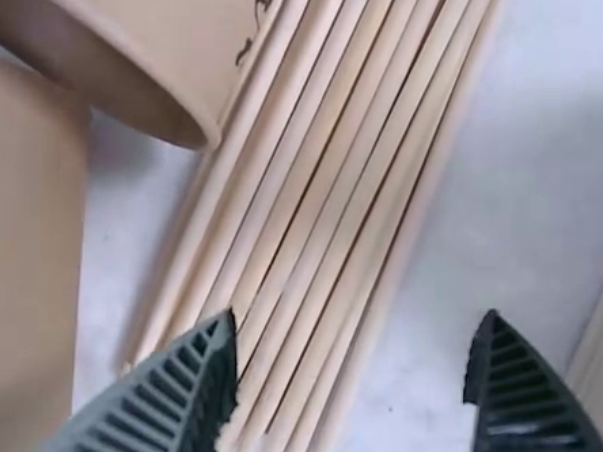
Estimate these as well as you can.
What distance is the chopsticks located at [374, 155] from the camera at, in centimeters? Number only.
15.9
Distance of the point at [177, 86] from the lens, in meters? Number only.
0.101
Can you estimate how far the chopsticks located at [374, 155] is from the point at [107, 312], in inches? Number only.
3.1
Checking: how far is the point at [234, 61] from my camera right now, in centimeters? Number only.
11.8
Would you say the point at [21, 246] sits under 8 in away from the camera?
yes
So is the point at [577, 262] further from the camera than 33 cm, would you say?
no
